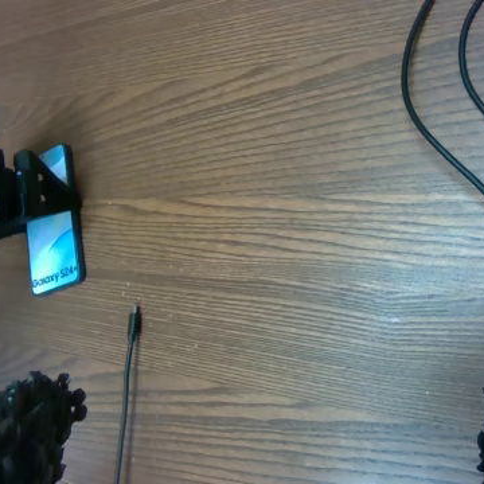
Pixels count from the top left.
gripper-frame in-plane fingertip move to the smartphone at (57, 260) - left by 24.0 cm; down by 14.0 cm
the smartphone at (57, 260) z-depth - 46.1 cm
